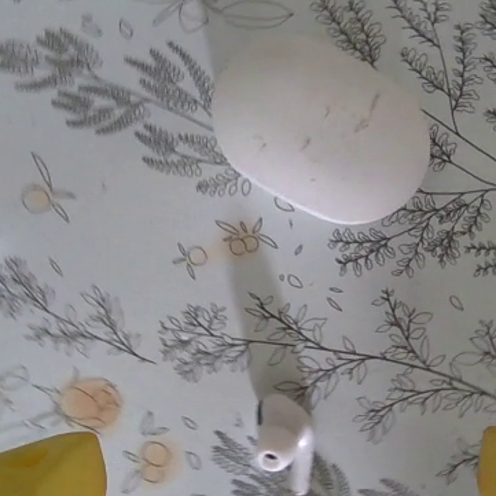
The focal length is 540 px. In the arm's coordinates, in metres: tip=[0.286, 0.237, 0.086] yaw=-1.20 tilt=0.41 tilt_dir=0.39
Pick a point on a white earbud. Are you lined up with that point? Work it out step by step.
White earbud: at (286, 437)
Spot straight below the gripper: (291, 361)
Gap right in the image ≈ -0.001 m
Gap up in the image ≈ -0.018 m
Image right, in the arm's axes = (cos(yaw), sin(yaw)) = (cos(-1.20), sin(-1.20)) = (0.362, -0.932)
Image up, in the arm's axes = (-sin(yaw), cos(yaw)) = (0.932, 0.362)
Move = gap right * image right + gap up * image up = -0.001 * (0.362, -0.932) + (-0.018) * (0.932, 0.362) = (-0.017, -0.006) m
Goal = tip + move = (0.286, 0.237) + (-0.017, -0.006) = (0.269, 0.231) m
Distance to move = sqrt((-0.017)^2 + (-0.006)^2) = 0.018 m
Lined up (within 0.02 m)? 0.018 < 0.02, so yes
